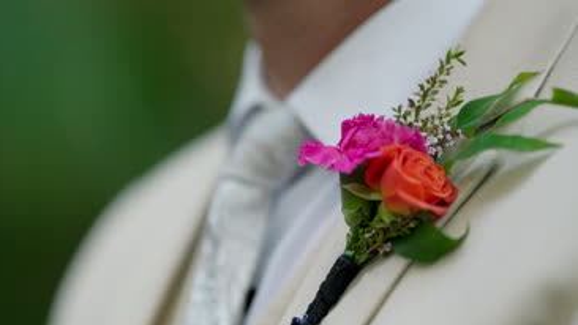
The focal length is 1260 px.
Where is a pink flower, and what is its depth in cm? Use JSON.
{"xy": [360, 142], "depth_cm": 51.6}
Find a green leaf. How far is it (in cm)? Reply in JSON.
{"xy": [499, 144], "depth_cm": 50.6}
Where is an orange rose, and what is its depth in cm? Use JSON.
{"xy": [409, 182], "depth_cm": 50.8}
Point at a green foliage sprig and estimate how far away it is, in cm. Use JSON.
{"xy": [436, 114], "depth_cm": 55.4}
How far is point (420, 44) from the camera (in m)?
0.614
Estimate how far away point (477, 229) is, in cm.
51.6
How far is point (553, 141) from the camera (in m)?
0.519
